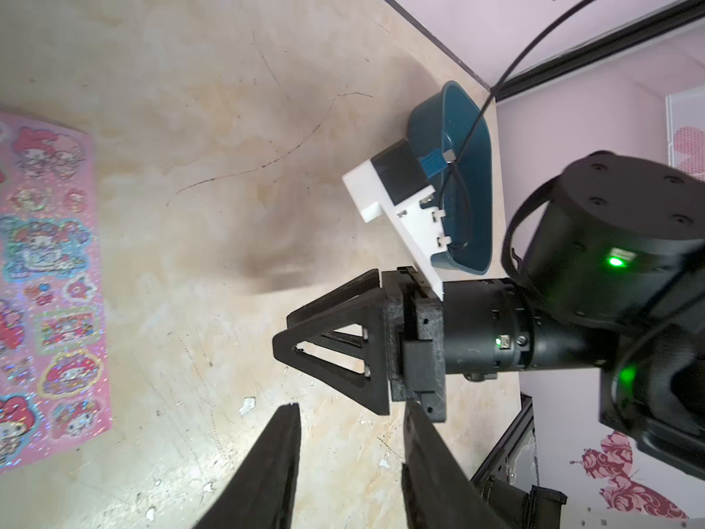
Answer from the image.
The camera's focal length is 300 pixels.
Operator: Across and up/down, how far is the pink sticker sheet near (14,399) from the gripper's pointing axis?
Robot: 17.0 centimeters to the left, 4.3 centimeters down
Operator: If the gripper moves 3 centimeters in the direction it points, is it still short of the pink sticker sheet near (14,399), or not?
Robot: yes
